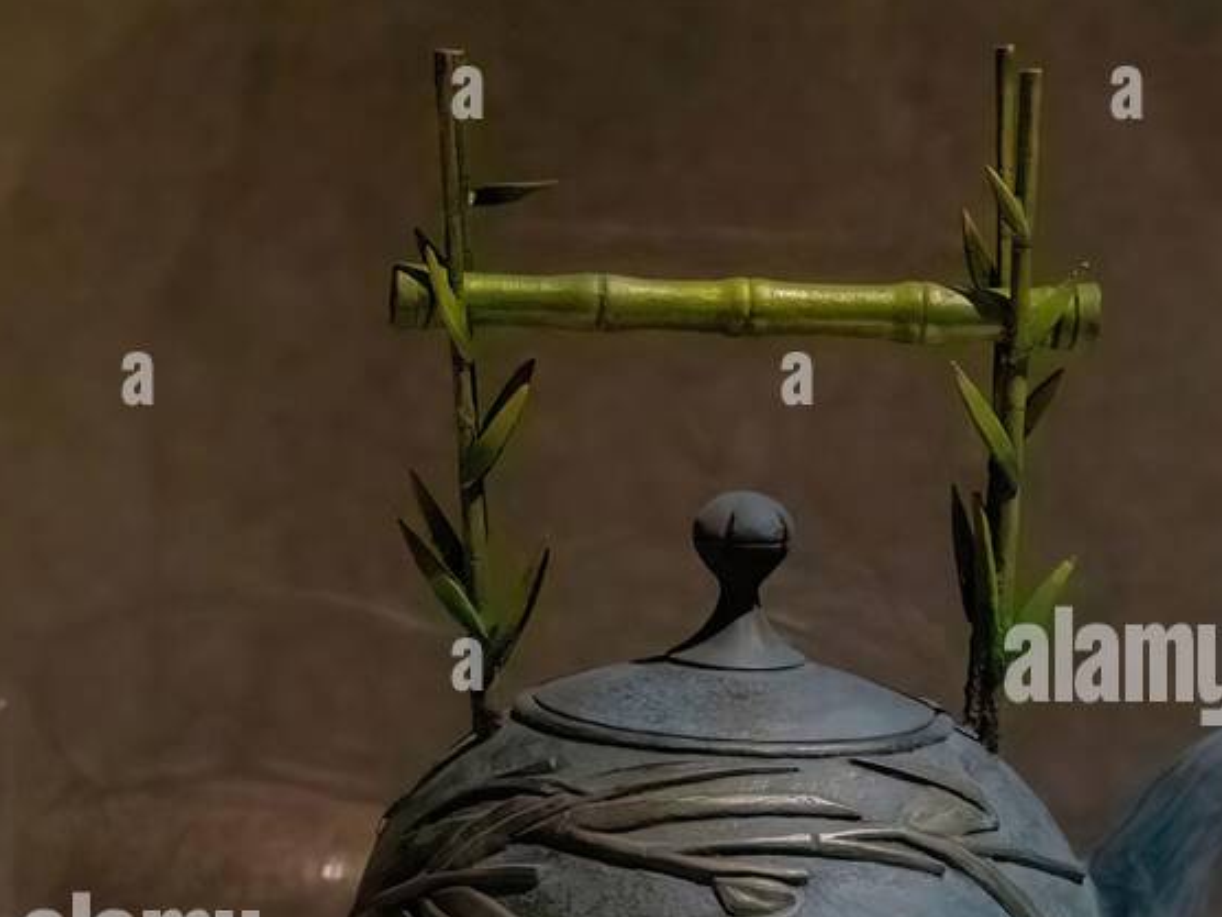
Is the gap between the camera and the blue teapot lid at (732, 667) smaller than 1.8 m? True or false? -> true
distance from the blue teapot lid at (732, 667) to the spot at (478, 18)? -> around 0.22 m
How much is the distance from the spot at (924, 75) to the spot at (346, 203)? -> around 0.15 m
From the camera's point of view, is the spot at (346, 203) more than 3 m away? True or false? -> false
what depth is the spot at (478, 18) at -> around 1.23 m
